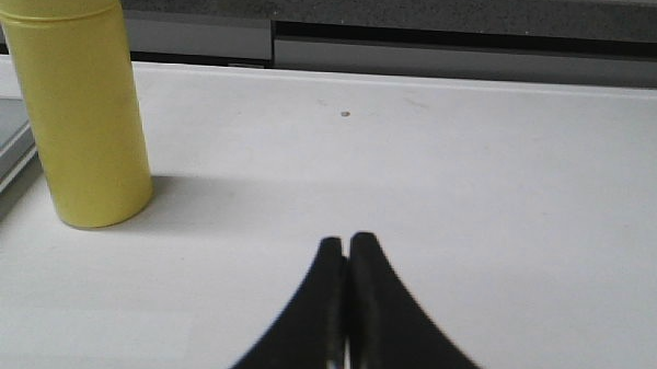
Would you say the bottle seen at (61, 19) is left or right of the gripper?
left
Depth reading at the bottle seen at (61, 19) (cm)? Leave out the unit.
28.6
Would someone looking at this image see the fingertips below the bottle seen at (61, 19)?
yes
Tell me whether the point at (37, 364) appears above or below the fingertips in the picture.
below
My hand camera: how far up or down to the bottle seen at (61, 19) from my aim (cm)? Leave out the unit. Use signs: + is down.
-2.5
